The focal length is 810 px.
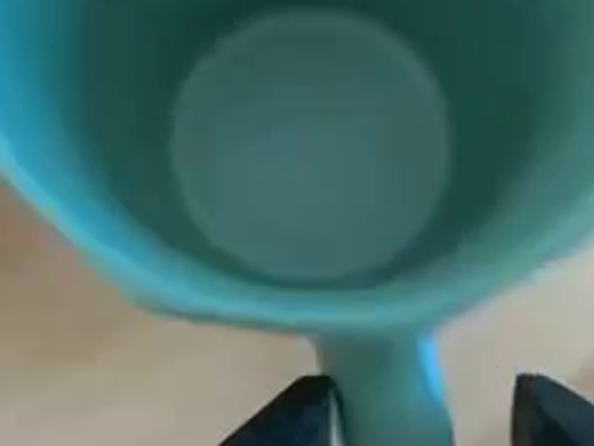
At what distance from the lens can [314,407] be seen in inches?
3.63

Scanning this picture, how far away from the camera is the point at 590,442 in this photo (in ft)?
0.265

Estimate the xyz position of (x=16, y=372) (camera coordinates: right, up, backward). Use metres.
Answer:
(-0.061, -0.033, -0.180)

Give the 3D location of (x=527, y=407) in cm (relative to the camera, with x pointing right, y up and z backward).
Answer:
(2.8, -2.2, -9.6)

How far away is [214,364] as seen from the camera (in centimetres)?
18.1

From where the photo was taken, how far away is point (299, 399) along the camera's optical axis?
95mm

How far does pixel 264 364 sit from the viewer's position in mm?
181

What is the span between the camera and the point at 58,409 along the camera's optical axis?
0.179 metres

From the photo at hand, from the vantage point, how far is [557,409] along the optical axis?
0.296ft

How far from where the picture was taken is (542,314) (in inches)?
7.21

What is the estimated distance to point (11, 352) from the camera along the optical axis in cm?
18.1
